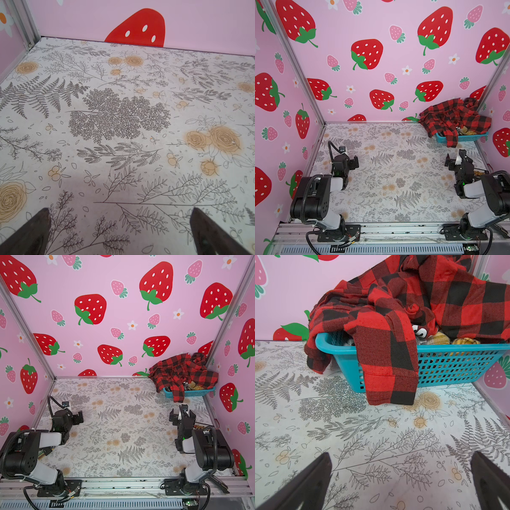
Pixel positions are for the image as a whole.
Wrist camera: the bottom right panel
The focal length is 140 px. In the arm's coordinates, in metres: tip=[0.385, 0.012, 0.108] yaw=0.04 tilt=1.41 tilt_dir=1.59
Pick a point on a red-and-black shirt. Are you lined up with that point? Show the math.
Red-and-black shirt: at (453, 299)
Spot straight below the gripper: (390, 509)
Gap right in the picture ≈ 0.103 m
Gap up in the picture ≈ 0.272 m
Picture right, in the arm's axes = (cos(yaw), sin(yaw)) = (cos(0.04), sin(0.04)) = (0.999, 0.040)
Picture up, in the arm's axes = (-sin(yaw), cos(yaw)) = (-0.040, 0.999)
Move = gap right × picture right + gap up × picture up = 0.103 × (0.999, 0.040) + 0.272 × (-0.040, 0.999) = (0.092, 0.276) m
Goal = tip + move = (0.385, 0.012) + (0.092, 0.276) = (0.477, 0.288) m
Length of the move = √(0.092² + 0.276²) = 0.291 m
Lined up (within 0.02 m)? 0.291 ≥ 0.02, so no
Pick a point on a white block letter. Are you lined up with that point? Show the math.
White block letter: at (420, 330)
Spot straight below the gripper: (390, 509)
Gap right in the picture ≈ 0.041 m
Gap up in the picture ≈ 0.234 m
Picture right, in the arm's axes = (cos(yaw), sin(yaw)) = (cos(0.04), sin(0.04)) = (0.999, 0.040)
Picture up, in the arm's axes = (-sin(yaw), cos(yaw)) = (-0.040, 0.999)
Move = gap right × picture right + gap up × picture up = 0.041 × (0.999, 0.040) + 0.234 × (-0.040, 0.999) = (0.032, 0.235) m
Goal = tip + move = (0.385, 0.012) + (0.032, 0.235) = (0.417, 0.247) m
Length of the move = √(0.032² + 0.235²) = 0.237 m
Lined up (within 0.02 m)? 0.237 ≥ 0.02, so no
